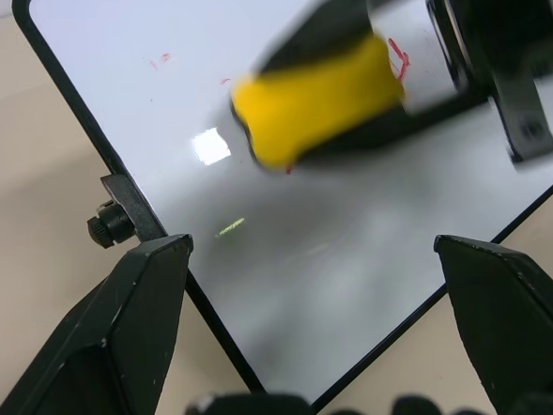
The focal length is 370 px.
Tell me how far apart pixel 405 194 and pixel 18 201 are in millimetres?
204

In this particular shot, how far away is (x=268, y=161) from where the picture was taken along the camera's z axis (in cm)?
13.5

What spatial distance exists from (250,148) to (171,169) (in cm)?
3.2

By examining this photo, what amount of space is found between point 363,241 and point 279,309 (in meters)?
0.05

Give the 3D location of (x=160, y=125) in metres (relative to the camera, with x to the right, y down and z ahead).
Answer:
(-0.043, -0.031, 0.140)

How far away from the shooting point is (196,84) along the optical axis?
14.7 cm

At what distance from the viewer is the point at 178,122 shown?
142 millimetres

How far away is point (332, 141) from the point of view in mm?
134

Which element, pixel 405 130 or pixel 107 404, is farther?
pixel 405 130

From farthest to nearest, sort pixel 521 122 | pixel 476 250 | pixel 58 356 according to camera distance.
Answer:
1. pixel 521 122
2. pixel 476 250
3. pixel 58 356

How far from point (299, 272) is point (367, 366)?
0.161ft

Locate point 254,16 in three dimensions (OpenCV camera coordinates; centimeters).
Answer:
(-0.9, -8.2, 16.1)

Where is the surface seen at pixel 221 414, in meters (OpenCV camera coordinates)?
(-0.008, 0.028, 0.050)

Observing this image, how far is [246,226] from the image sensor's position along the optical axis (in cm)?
14.5

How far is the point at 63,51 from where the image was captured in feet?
0.43

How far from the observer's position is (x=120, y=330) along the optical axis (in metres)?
0.06

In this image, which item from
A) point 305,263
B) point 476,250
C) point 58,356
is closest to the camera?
point 58,356

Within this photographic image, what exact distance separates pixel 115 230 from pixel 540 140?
0.471 ft

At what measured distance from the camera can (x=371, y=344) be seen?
0.15m

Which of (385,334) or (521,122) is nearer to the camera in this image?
(521,122)

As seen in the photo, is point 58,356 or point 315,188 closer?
point 58,356

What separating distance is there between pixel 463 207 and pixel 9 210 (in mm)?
239

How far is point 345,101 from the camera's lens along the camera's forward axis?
5.38 inches
